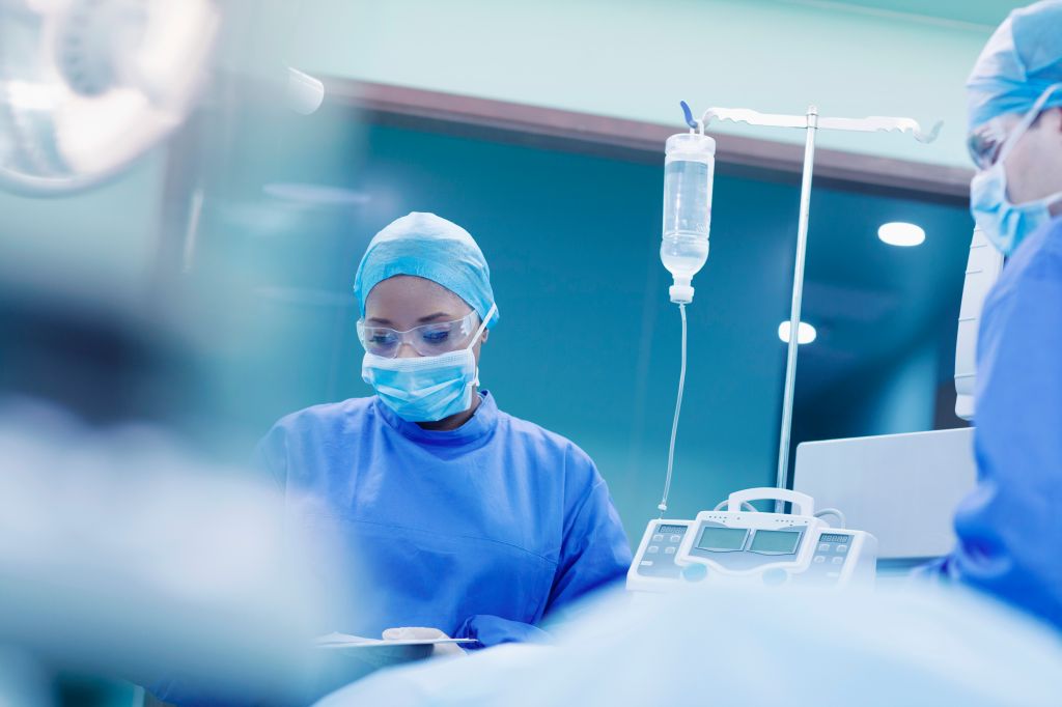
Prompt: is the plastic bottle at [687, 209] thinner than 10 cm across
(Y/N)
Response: Y.

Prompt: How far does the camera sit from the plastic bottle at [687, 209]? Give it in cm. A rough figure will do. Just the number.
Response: 267

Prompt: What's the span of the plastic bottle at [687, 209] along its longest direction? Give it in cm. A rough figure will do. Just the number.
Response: 26

